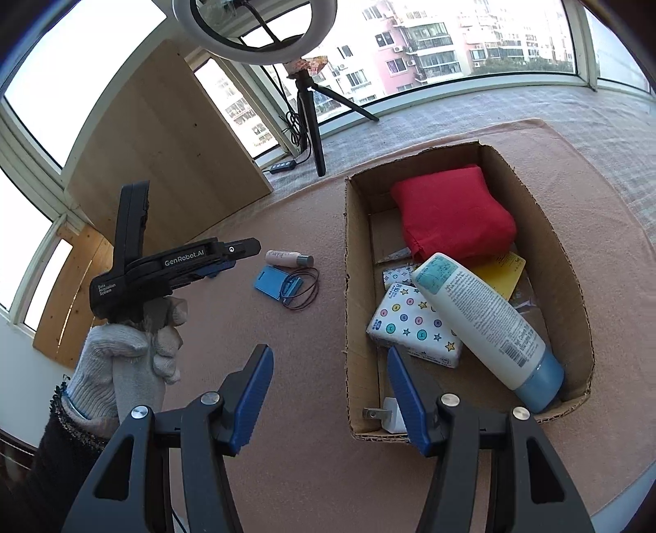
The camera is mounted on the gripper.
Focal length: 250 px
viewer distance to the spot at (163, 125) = 33.4 centimeters
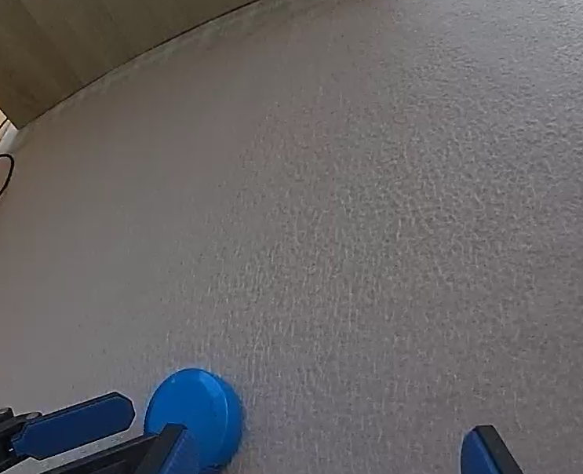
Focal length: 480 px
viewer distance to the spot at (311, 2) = 35.6 centimeters
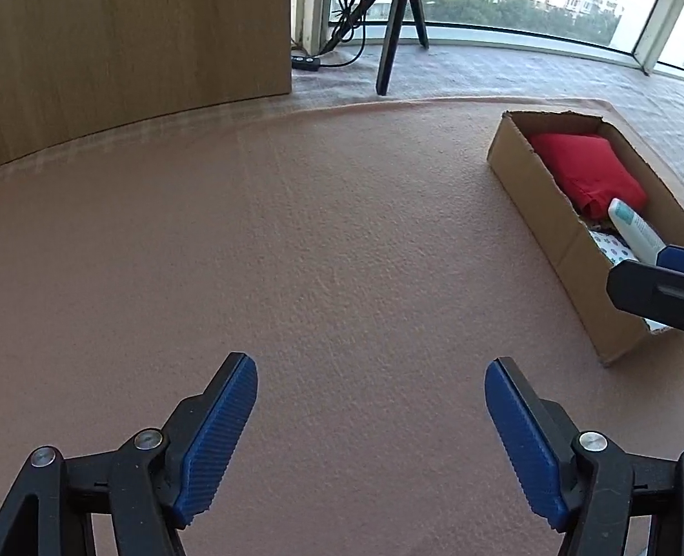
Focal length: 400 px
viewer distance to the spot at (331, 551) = 19.3 centimeters
